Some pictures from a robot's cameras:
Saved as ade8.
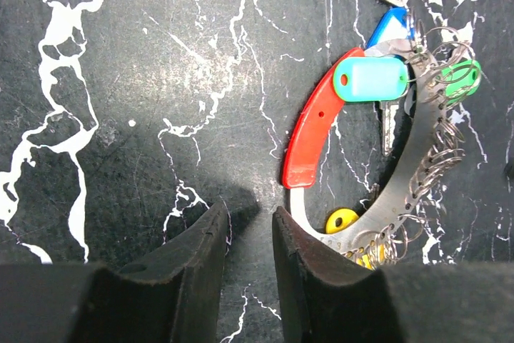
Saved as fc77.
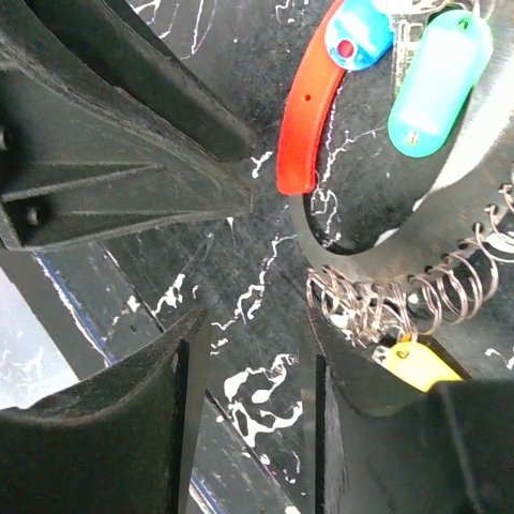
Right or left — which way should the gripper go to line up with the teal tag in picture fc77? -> right
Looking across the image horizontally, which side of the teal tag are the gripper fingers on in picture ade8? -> left
